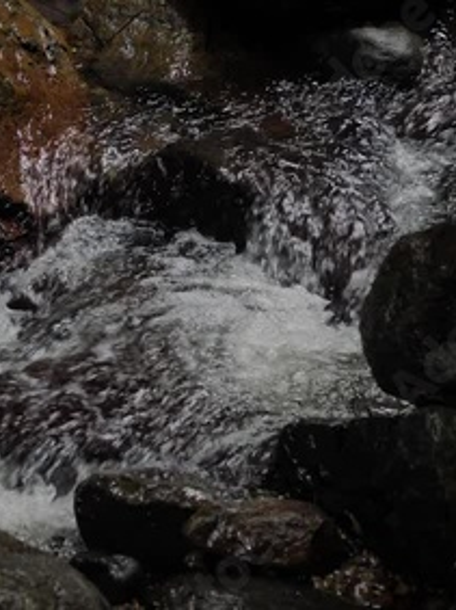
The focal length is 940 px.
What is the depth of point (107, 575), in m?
3.910
